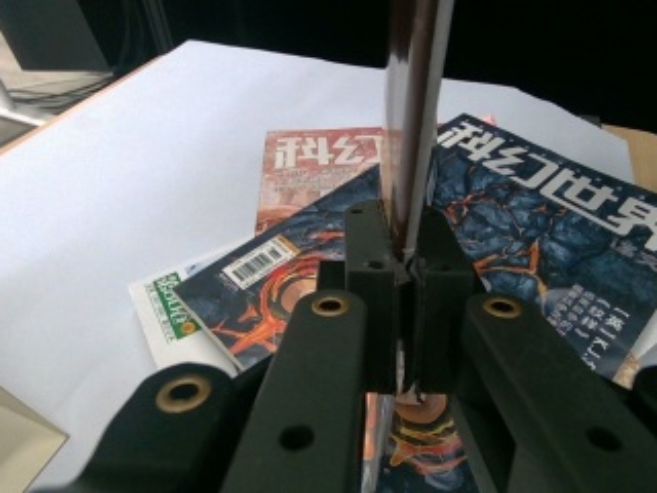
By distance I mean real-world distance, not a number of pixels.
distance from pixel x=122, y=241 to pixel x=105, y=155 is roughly 5 inches
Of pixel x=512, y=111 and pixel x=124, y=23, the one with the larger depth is pixel x=124, y=23.
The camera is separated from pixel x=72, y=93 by 75 inches.
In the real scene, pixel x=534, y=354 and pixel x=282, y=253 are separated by 8 inches, point to point.
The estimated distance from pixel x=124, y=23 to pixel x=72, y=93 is 18 inches.
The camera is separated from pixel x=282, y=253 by 10 inches.
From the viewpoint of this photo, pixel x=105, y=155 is 15 inches away.
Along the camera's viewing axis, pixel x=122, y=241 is 12 inches out.
